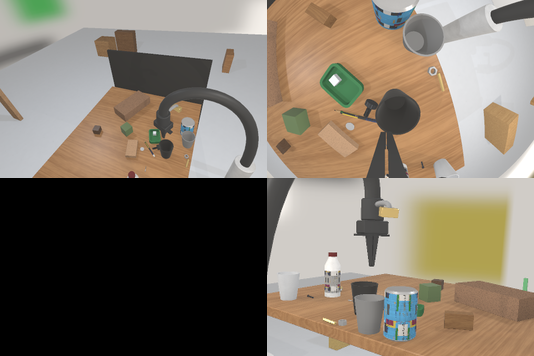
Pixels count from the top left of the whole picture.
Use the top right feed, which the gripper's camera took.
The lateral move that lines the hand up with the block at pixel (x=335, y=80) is 11 cm left.
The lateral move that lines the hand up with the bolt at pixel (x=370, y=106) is 3 cm left.
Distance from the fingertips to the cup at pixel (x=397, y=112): 12 cm.
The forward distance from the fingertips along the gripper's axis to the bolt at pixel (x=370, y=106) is 11 cm.
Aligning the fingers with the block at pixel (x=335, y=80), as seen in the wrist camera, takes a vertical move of 5 cm up.
